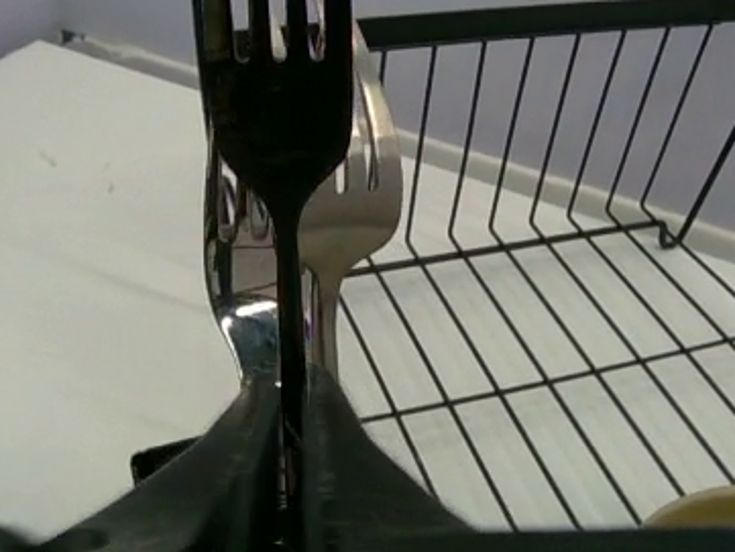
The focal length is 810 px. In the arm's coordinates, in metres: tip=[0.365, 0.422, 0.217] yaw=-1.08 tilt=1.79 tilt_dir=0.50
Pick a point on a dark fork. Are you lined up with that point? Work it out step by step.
Dark fork: at (279, 111)
Where the gripper would land, going straight down: (293, 393)
Gap right in the image: about -0.004 m
Gap up in the image: about 0.011 m
Image right, in the arm's axes = (cos(yaw), sin(yaw)) = (cos(-1.08), sin(-1.08)) = (0.471, -0.882)
Image up, in the arm's axes = (-sin(yaw), cos(yaw)) = (0.882, 0.471)
Move = gap right * image right + gap up * image up = -0.004 * (0.471, -0.882) + 0.011 * (0.882, 0.471) = (0.008, 0.009) m
Goal = tip + move = (0.365, 0.422) + (0.008, 0.009) = (0.373, 0.431) m
Distance to move = sqrt(0.008^2 + 0.009^2) = 0.012 m
Lined up (within 0.02 m)? 0.012 < 0.02, so yes
